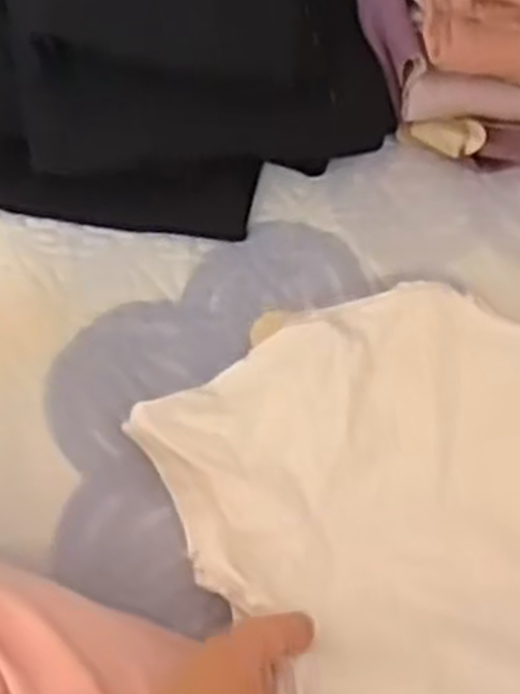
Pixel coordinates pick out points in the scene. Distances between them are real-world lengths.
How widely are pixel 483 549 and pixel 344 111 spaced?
252 mm

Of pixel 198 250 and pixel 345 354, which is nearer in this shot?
pixel 345 354

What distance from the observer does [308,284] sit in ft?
1.945

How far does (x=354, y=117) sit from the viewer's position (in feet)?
1.922

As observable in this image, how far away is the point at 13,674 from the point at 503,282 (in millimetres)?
348

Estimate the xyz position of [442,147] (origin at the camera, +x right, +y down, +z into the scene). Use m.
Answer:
(0.108, -0.118, 0.612)

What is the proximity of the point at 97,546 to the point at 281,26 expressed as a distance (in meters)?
0.303

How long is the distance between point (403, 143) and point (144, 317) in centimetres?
19.0

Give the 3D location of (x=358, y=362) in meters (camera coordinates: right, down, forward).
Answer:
(0.052, 0.008, 0.546)

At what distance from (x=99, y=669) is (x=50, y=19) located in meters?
0.335

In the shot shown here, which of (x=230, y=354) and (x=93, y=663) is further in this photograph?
(x=230, y=354)

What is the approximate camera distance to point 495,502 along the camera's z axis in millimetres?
513

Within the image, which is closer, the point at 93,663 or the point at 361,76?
the point at 93,663

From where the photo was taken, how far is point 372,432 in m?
0.532

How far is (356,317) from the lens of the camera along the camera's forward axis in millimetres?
558

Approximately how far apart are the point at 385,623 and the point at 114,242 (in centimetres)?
27.7

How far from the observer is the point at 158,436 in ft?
1.724

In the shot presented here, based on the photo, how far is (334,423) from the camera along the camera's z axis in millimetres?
531

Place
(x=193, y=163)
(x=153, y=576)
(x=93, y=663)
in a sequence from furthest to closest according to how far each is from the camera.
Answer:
(x=193, y=163) → (x=153, y=576) → (x=93, y=663)

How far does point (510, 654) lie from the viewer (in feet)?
1.445

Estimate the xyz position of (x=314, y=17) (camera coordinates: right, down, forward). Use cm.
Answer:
(3.1, -19.0, 59.7)

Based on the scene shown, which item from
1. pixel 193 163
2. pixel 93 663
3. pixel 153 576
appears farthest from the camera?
pixel 193 163

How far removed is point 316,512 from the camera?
1.674 feet
